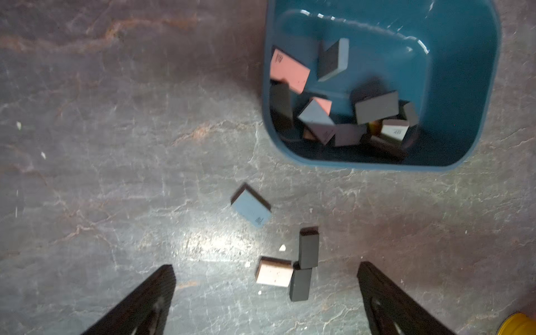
The lateral correction needed for the blue-grey rectangular rubber eraser @ (246, 205) is to the left.
Aligning the TCP with the grey eraser @ (334, 57) requires a shift to the right.
In the end effector frame, the vertical misalignment between the approach axis and the grey eraser @ (334, 57) is 94 millimeters up.
Along the gripper's pointing direction, the blue-grey rectangular rubber eraser @ (246, 205) lies ahead of the fingertips by 113 millimeters.
